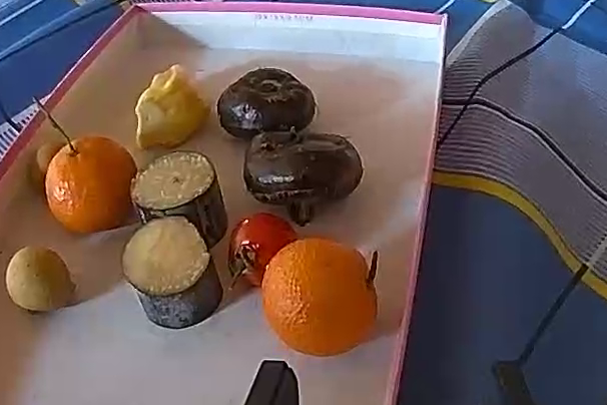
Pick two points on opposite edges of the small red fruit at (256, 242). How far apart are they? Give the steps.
True span ≈ 2.6 cm
Endpoints: (234, 272), (277, 216)
Span in the image = √((277 − 234)² + (272 − 216)²) = 71 px
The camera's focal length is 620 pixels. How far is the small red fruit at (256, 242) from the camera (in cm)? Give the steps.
Distance from the camera = focal length × true span / span in the image = 620 × 2.6 / 71 = 22.7 cm
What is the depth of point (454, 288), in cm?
21.9
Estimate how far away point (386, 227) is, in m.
0.249
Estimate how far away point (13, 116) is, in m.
0.310
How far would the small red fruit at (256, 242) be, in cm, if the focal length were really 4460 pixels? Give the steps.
Distance from the camera = focal length × true span / span in the image = 4460 × 2.6 / 71 = 163.3 cm
